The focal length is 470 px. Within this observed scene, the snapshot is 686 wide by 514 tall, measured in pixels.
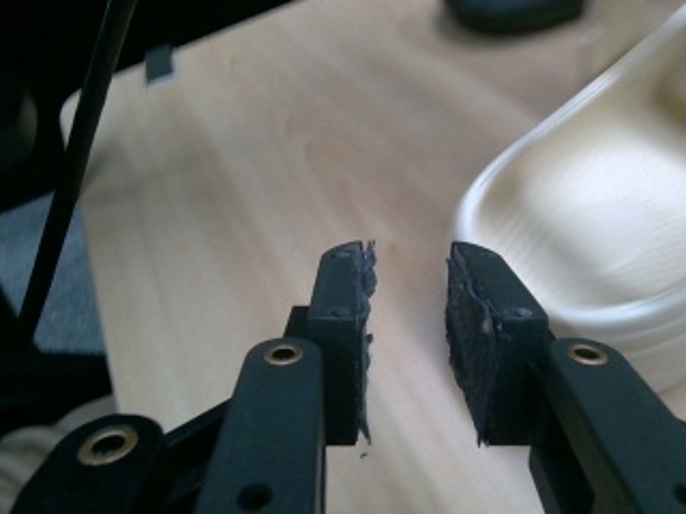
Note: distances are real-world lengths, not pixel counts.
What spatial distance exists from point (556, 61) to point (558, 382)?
25.6 cm

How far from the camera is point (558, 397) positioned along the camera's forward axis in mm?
64

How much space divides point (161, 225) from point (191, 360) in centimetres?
8.6

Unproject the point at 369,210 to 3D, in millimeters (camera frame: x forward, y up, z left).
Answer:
(220, 22, -13)

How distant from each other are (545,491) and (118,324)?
7.65 inches

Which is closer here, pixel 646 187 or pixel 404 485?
pixel 404 485

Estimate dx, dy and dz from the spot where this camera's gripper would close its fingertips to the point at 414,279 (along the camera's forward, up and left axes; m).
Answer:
(0.079, -0.003, -0.014)

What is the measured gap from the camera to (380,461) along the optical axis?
15.1cm

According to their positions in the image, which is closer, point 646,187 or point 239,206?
point 646,187

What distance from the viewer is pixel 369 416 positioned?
0.529 feet

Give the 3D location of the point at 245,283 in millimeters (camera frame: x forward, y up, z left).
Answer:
(210, -12, 43)

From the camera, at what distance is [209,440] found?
68 mm

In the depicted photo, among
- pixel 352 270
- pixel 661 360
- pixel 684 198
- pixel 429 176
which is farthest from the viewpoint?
pixel 429 176

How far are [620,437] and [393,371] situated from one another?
0.120 metres

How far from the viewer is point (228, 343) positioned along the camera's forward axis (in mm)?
192

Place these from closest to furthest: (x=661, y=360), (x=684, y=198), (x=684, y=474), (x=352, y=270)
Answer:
(x=684, y=474) → (x=352, y=270) → (x=661, y=360) → (x=684, y=198)

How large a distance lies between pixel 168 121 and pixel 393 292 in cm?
20.5

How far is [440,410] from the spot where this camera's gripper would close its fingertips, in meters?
0.067

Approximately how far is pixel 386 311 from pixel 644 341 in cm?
8.9

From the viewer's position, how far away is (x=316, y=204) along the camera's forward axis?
23.0cm

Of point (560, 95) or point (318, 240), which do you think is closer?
point (318, 240)

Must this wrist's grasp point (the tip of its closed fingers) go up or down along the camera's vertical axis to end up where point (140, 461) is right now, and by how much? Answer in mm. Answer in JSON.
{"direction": "down", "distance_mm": 18}

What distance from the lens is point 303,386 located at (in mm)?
64

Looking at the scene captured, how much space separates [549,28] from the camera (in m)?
0.285

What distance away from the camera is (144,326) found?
0.207 metres

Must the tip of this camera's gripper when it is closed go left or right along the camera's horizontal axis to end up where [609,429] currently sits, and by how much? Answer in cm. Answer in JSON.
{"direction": "right", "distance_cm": 1.6}

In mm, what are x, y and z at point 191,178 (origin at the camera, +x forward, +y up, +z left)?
(265, 44, 84)
